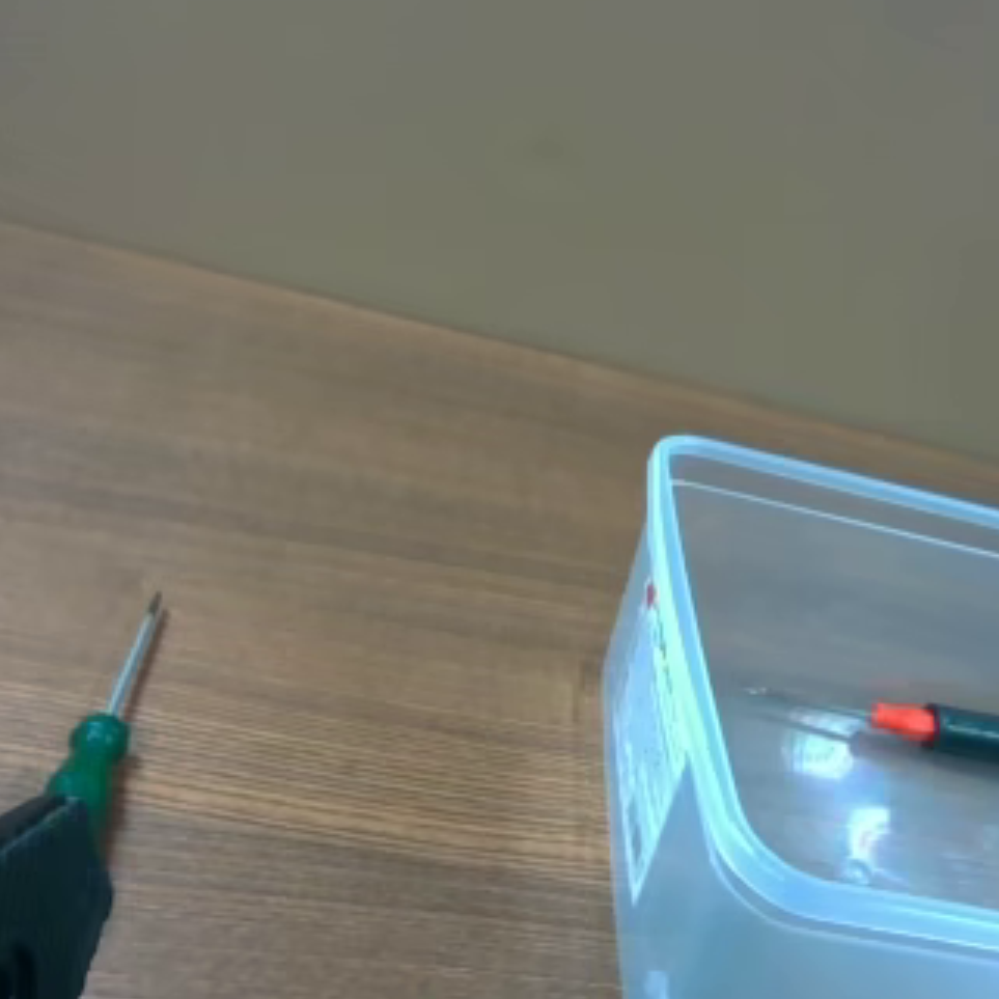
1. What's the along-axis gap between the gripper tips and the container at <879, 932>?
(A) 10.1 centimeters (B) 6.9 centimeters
(B) 6.9 centimeters
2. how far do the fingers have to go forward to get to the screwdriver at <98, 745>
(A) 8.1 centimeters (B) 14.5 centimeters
(B) 14.5 centimeters
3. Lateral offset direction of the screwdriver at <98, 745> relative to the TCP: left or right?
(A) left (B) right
(A) left
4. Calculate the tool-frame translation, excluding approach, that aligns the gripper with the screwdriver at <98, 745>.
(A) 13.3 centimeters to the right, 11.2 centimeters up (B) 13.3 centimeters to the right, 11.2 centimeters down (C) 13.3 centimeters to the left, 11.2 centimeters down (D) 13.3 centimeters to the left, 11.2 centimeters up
(C) 13.3 centimeters to the left, 11.2 centimeters down
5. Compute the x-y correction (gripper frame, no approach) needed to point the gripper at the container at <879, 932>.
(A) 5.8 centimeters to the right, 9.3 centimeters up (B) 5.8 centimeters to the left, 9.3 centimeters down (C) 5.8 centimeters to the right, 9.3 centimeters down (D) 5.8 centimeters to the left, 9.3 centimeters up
(C) 5.8 centimeters to the right, 9.3 centimeters down
